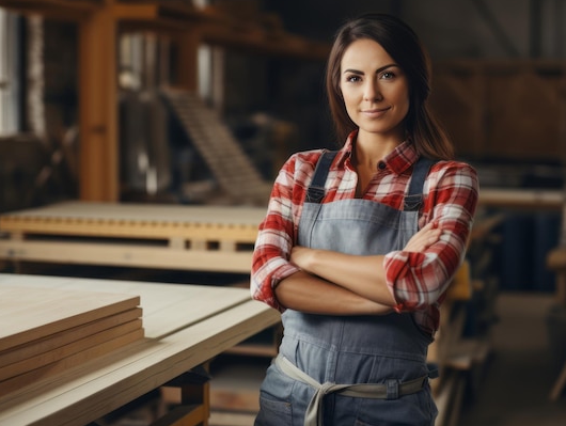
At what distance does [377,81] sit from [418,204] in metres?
0.36

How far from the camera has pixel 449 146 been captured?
8.93 ft

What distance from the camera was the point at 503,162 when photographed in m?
16.3

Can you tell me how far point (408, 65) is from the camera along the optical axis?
2.60m

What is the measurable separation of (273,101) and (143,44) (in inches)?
206

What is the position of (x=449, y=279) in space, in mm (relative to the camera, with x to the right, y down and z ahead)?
(436, 174, 2425)

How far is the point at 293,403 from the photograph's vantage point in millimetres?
2552

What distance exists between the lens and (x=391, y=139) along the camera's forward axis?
268cm

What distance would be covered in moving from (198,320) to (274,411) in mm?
658

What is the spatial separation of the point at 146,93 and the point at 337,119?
6.65m

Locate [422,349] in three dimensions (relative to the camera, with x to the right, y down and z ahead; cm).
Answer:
(39, 38, 256)

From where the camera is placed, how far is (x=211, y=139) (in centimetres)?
933

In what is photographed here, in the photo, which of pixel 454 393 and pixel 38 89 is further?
pixel 38 89

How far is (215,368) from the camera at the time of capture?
553cm

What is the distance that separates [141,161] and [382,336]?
6.99 m

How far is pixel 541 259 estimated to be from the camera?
38.0 feet

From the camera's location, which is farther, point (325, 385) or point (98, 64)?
point (98, 64)

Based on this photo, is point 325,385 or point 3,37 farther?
point 3,37

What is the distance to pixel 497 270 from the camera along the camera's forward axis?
38.8 ft

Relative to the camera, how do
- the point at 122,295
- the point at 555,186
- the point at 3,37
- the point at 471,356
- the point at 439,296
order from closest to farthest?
the point at 439,296 → the point at 122,295 → the point at 471,356 → the point at 3,37 → the point at 555,186

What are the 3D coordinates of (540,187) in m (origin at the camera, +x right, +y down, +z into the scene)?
(3.79, -0.38, 13.52)

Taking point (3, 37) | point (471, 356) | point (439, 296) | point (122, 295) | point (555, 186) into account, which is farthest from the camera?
point (555, 186)

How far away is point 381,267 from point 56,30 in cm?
867
